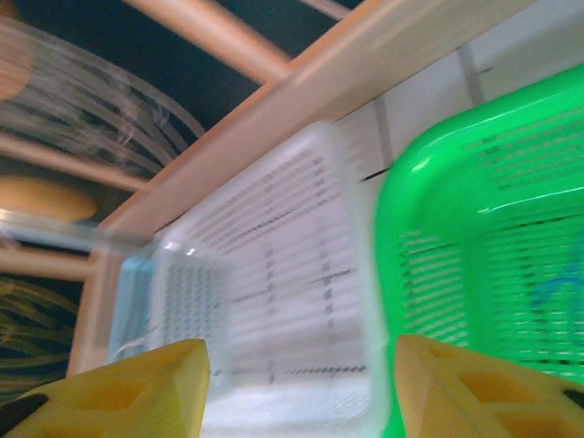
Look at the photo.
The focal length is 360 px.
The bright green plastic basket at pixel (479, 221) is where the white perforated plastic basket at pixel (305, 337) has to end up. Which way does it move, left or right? Right.
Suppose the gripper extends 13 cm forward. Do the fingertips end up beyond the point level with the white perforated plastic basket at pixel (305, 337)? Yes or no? No.
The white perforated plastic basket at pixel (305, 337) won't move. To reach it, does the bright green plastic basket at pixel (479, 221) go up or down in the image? Down.
